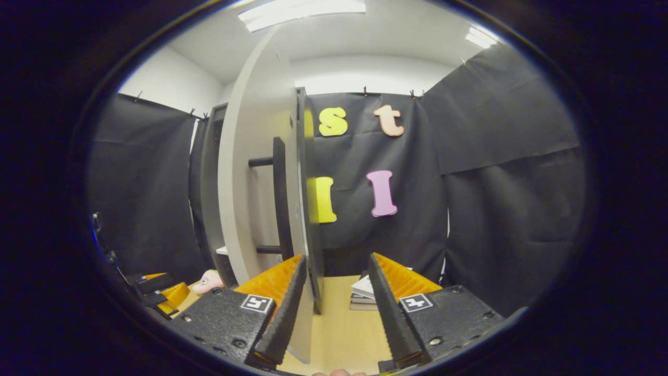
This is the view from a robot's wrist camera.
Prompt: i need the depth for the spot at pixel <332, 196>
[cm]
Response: Close to 95.9 centimeters.

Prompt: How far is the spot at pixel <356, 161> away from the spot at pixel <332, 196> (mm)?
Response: Somewhere around 274 millimeters.

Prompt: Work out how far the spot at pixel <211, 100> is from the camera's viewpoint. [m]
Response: Approximately 1.176 meters.

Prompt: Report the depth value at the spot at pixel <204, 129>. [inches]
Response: 37.3 inches.

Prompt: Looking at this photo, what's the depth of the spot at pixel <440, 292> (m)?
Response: I'd say 0.064 meters.

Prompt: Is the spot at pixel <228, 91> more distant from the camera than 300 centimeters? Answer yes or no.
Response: no

